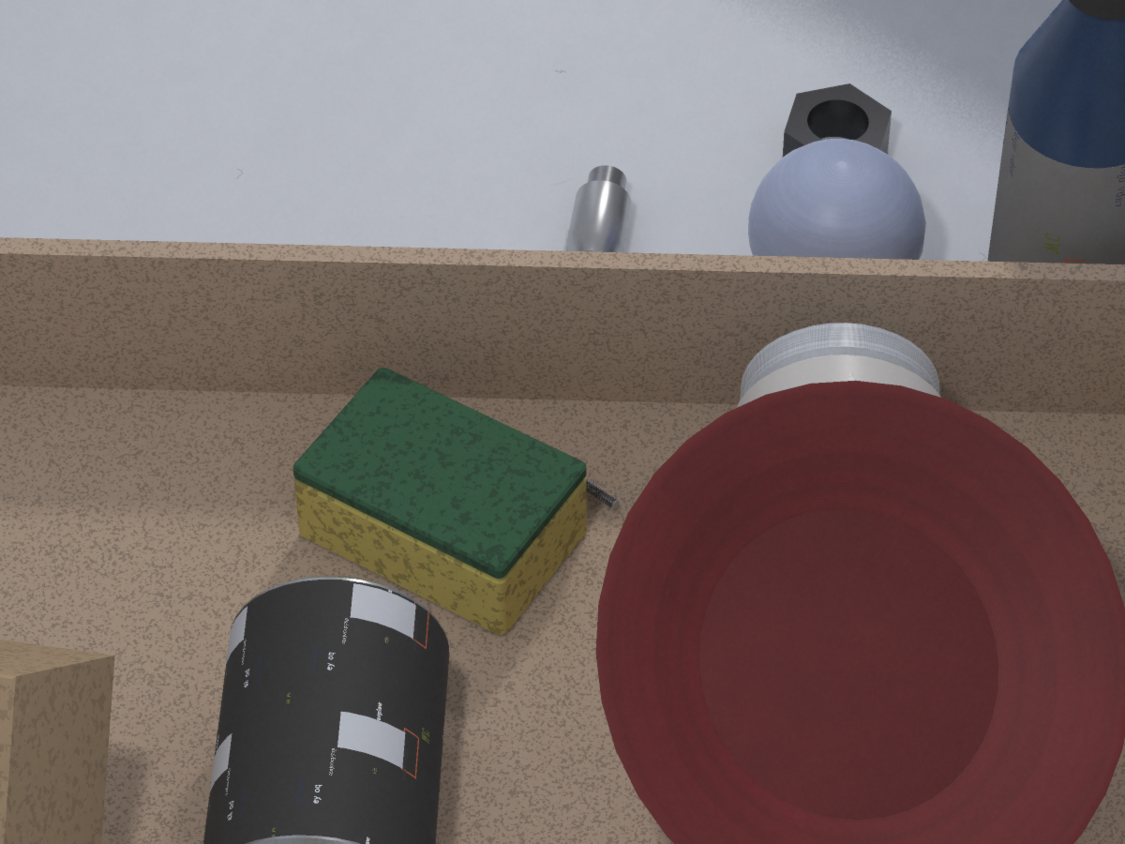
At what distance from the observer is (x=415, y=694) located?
1.090 m

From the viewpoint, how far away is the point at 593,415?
1.247m

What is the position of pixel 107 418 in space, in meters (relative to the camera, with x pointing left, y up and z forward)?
(0.169, 0.001, 1.247)

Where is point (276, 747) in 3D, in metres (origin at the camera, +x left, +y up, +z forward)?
(0.090, -0.103, 1.063)

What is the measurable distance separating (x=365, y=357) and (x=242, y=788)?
0.749 feet

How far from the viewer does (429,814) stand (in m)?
1.075

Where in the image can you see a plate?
(862, 631)

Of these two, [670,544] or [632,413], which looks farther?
[632,413]

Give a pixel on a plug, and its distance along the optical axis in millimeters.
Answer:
(600, 213), 1289 millimeters

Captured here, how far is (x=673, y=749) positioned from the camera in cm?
107.1

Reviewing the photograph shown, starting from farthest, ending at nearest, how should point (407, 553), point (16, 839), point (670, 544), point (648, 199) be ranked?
1. point (648, 199)
2. point (407, 553)
3. point (670, 544)
4. point (16, 839)

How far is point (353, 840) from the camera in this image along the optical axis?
1.040 m

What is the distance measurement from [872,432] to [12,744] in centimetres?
30.0

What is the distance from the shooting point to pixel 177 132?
4.427 ft

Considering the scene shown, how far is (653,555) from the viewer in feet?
3.542

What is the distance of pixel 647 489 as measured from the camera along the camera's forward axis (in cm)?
107.7

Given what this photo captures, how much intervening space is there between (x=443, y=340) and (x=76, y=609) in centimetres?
16.5

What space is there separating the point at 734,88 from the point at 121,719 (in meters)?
0.385

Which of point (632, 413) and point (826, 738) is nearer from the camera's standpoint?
point (826, 738)
